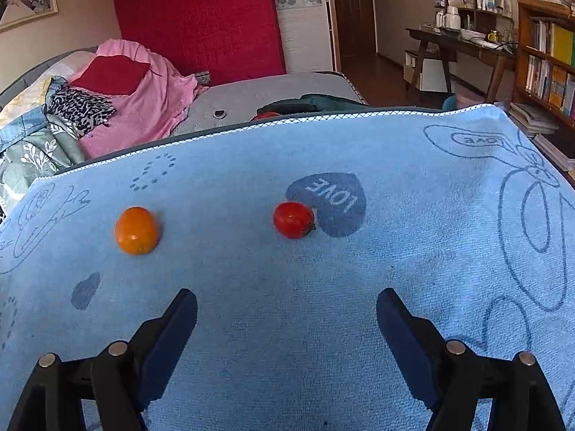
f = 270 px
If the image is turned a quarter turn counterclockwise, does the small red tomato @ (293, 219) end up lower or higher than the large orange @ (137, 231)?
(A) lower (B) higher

(B)

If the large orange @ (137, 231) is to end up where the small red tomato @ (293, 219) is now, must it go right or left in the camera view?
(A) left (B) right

(B)

